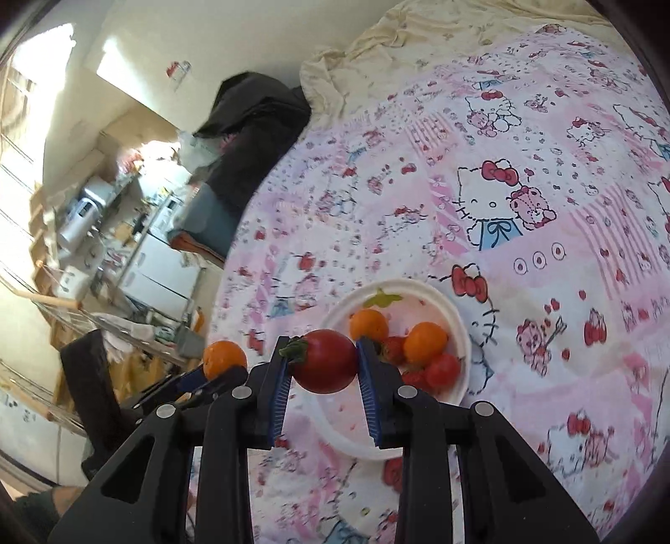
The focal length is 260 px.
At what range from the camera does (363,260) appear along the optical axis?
348 millimetres

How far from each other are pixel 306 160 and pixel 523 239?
1.856 ft

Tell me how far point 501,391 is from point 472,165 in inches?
10.95

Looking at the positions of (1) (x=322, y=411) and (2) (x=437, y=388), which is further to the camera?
(1) (x=322, y=411)

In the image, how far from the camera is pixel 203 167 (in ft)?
2.396

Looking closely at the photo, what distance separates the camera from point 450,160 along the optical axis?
31.4cm

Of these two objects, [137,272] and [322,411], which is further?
[137,272]

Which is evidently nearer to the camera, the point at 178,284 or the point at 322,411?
the point at 322,411

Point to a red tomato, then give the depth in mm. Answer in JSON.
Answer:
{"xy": [324, 366], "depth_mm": 114}

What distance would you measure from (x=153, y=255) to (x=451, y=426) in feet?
9.363

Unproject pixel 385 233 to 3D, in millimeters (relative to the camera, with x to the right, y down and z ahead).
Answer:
(84, -62, 347)

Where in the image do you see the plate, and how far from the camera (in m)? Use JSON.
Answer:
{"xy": [458, 330], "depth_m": 0.212}

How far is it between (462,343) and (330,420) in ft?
0.545

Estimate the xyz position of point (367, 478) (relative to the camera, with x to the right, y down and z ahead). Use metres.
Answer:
(0.044, 0.206, 0.204)

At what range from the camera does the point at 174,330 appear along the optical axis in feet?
7.177

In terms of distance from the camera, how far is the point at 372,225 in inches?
14.72

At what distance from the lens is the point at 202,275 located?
261.9cm

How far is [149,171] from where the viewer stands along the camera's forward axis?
7.764ft

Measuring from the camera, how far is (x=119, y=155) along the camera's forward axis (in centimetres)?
201.6
